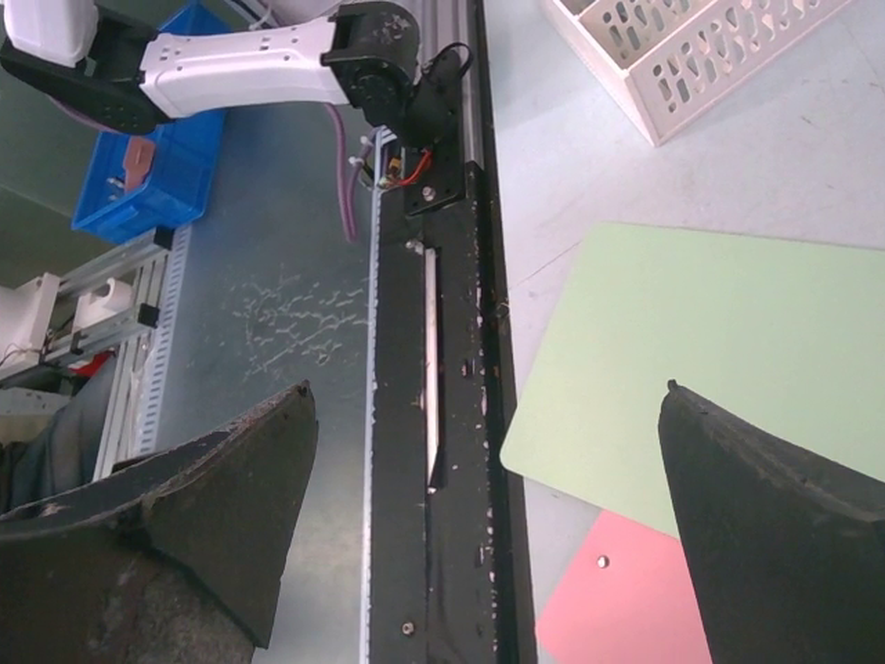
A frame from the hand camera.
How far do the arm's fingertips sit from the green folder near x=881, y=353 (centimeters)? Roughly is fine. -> About 32 centimeters straight-line.
